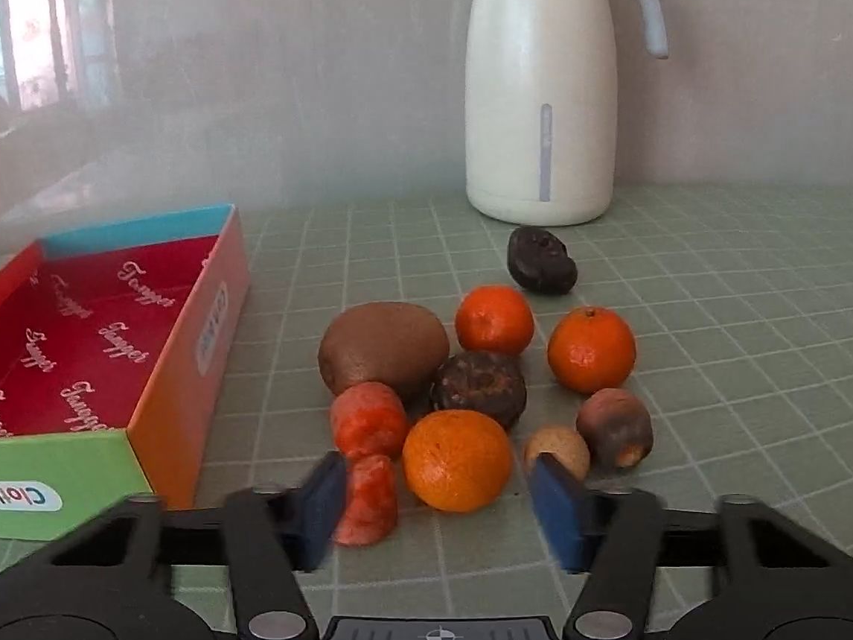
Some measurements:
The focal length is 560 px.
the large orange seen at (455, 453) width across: 38 mm
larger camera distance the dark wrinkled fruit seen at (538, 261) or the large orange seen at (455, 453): The dark wrinkled fruit
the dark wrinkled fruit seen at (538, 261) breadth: 44 mm
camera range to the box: 266 mm
